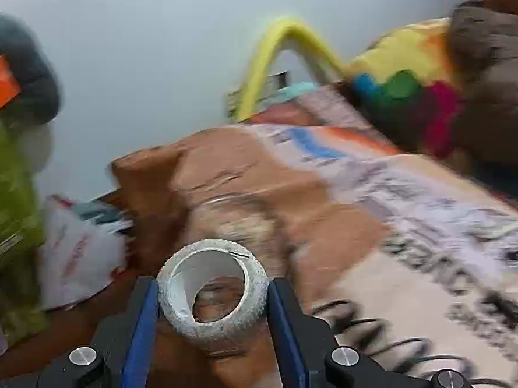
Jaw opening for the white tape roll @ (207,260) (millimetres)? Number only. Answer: 38
